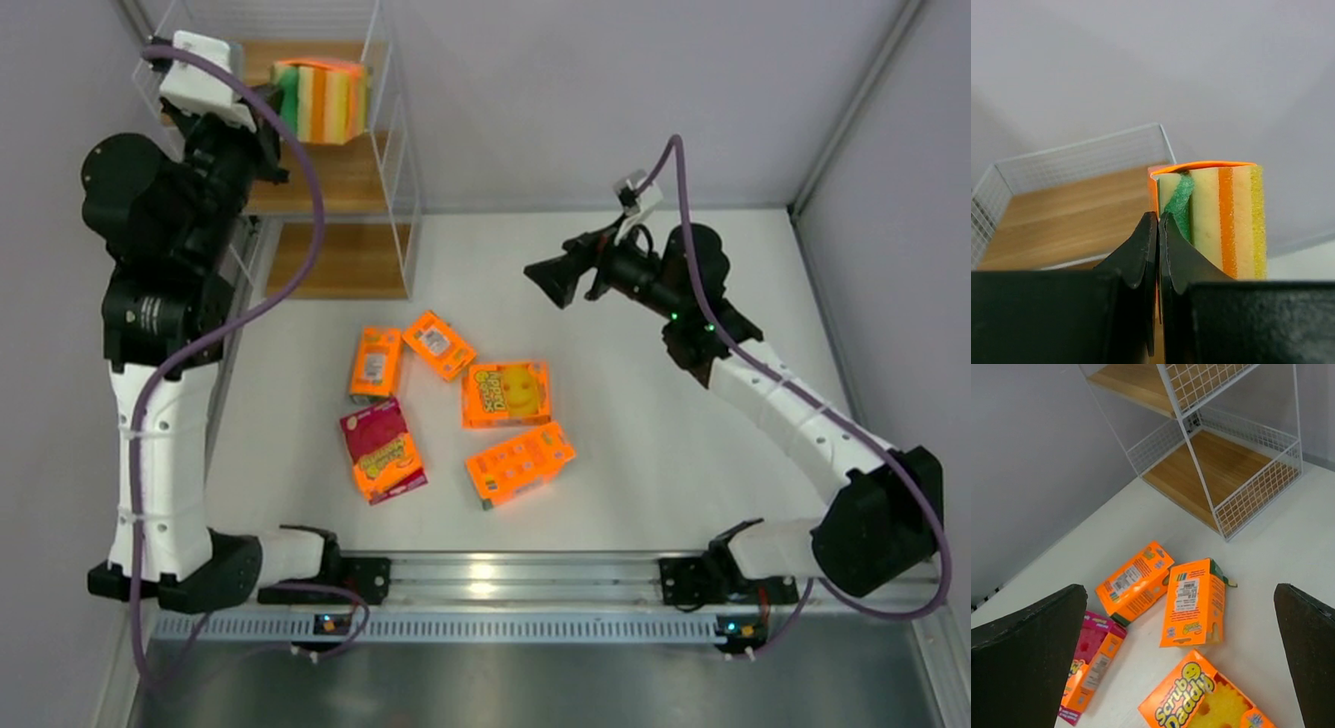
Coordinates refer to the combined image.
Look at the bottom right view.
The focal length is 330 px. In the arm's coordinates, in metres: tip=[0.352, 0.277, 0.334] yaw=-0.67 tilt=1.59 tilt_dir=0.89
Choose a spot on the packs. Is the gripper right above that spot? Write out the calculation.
Packs: at (1135, 580)
Going straight down, the gripper lands at: (1259, 727)
Offset right in the picture ≈ -0.162 m
Offset up in the picture ≈ 0.219 m
Picture right, in the arm's axes = (cos(yaw), sin(yaw)) = (cos(-0.67), sin(-0.67)) = (0.784, -0.621)
Picture up, in the arm's axes = (-sin(yaw), cos(yaw)) = (0.621, 0.784)
Move = offset right · picture right + offset up · picture up = -0.162 · (0.784, -0.621) + 0.219 · (0.621, 0.784) = (0.009, 0.272) m
Target = tip + move = (0.352, 0.277) + (0.009, 0.272) = (0.361, 0.549) m
Distance to move = √(0.009² + 0.272²) = 0.272 m
Lined up (within 0.02 m)? 0.272 ≥ 0.02, so no
